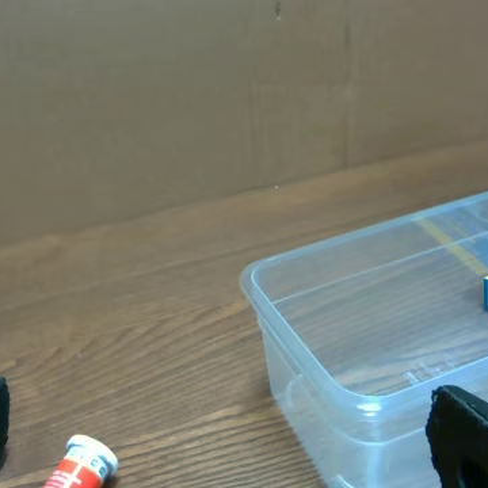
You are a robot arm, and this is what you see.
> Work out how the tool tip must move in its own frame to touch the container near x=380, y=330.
right by 12.9 cm, down by 14.1 cm, forward by 21.3 cm
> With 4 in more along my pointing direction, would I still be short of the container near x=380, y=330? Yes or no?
yes
